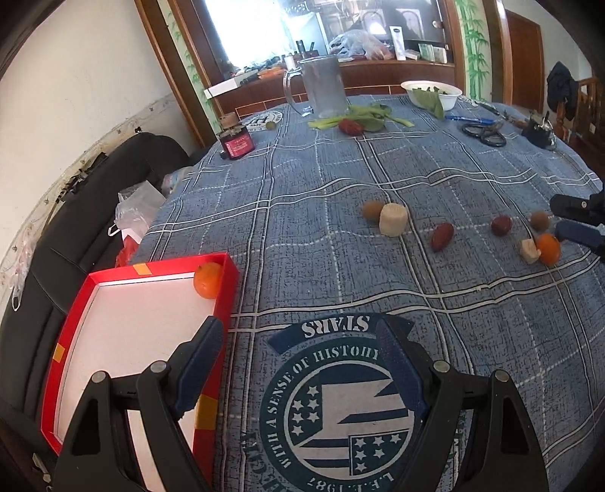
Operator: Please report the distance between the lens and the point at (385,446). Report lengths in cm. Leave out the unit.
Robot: 10.1
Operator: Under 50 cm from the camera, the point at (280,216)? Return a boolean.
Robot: True
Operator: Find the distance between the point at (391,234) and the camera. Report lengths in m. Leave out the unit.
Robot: 0.201
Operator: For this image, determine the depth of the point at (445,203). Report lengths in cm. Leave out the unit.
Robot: 21.1
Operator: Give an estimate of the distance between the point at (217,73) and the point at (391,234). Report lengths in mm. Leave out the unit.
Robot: 1355
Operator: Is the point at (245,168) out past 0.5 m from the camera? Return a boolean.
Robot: False
